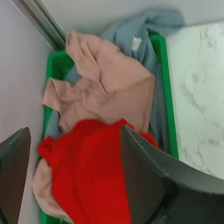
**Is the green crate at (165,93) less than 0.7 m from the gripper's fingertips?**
Yes

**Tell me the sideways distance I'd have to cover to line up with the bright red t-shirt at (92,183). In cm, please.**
That's 2.6 cm right.

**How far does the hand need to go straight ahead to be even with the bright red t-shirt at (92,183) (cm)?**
I'd say 6.3 cm.

